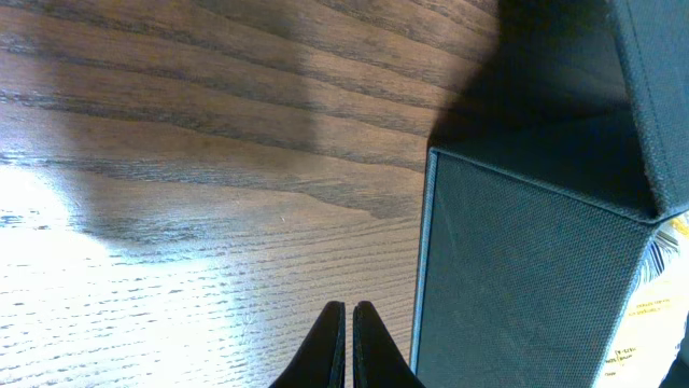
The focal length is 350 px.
### does the camera sit more than 20 cm from the point at (x=45, y=167)
no

### For this image, determine the depth of the point at (x=283, y=132). Measure in cm.
11.5

### Could you estimate how far the point at (x=167, y=44) is from the camera (cm)?
9.1

### The point at (x=180, y=126) and the point at (x=155, y=93): distance (cm)?
1.1

